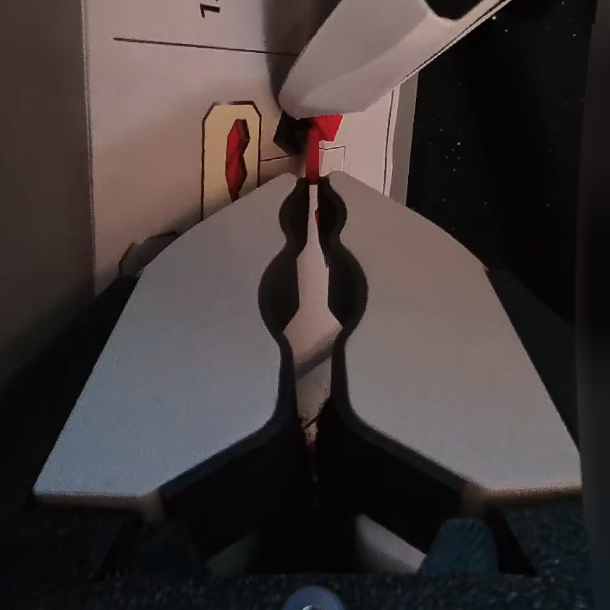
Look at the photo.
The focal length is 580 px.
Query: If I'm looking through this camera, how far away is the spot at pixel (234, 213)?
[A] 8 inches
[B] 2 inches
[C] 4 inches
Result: C
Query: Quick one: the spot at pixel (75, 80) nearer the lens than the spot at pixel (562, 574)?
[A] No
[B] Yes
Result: A
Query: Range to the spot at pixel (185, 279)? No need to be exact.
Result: 4 inches
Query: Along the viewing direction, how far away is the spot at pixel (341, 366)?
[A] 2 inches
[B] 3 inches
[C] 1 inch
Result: B
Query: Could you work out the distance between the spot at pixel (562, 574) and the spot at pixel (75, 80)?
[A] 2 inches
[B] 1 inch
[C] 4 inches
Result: C
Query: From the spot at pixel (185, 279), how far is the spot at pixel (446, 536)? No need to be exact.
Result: 2 inches
